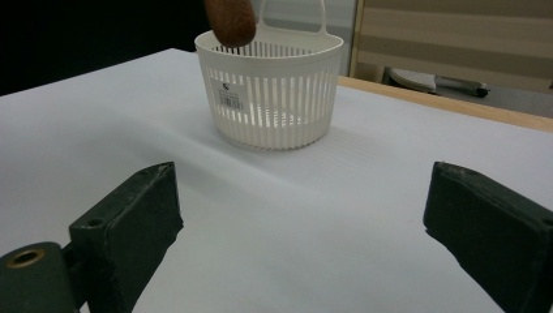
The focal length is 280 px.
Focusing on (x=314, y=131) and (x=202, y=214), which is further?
(x=314, y=131)

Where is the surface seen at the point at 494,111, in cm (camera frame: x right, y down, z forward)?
(31.4, -6.4, 40.3)

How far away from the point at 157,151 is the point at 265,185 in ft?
0.437

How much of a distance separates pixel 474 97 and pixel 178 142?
6.563ft

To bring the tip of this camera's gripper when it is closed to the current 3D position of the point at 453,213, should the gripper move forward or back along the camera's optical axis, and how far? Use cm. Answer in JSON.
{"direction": "back", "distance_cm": 2.9}

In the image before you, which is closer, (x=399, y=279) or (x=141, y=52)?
(x=399, y=279)

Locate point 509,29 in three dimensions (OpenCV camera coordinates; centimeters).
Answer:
(88.7, -48.2, 107.1)

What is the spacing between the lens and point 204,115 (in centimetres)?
37.8

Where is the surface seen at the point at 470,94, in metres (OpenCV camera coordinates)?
(1.234, -0.392, 1.788)

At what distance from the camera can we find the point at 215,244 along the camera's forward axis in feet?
0.679

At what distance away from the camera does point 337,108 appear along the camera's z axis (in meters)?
0.384

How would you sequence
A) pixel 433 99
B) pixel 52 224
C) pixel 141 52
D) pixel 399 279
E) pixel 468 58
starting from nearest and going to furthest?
pixel 399 279, pixel 52 224, pixel 433 99, pixel 141 52, pixel 468 58

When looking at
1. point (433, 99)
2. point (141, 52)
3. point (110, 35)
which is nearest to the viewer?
point (433, 99)

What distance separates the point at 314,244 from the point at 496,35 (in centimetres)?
133.8

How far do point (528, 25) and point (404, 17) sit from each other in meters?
0.437

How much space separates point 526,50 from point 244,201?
1.361 m

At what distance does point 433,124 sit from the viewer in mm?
345

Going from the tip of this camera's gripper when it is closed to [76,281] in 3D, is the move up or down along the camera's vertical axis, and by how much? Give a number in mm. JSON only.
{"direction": "down", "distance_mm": 19}

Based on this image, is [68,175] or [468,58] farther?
[468,58]

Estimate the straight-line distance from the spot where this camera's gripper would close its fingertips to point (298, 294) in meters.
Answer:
0.101

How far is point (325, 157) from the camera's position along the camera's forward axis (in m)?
0.295

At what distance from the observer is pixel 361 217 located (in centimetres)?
22.6

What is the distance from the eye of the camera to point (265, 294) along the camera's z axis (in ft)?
0.577

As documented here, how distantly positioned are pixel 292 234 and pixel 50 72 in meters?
0.998

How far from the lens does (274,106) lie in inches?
10.71

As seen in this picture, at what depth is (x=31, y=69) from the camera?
2.689 ft

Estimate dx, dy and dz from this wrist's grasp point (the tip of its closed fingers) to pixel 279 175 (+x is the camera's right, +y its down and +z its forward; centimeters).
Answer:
(-0.5, 1.2, 15.9)
